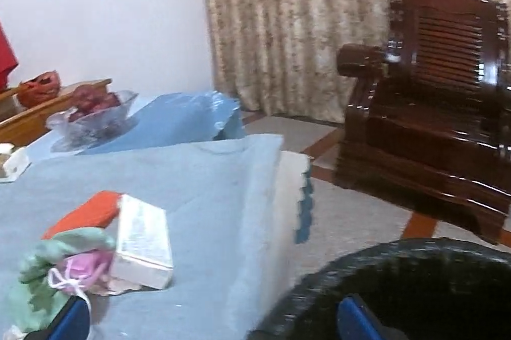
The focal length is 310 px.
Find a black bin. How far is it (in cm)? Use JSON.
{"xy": [461, 319], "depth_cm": 23.0}
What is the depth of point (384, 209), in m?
1.150
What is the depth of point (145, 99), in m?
1.094
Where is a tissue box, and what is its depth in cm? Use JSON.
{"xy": [142, 260], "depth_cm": 28.0}
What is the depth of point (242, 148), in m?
0.489
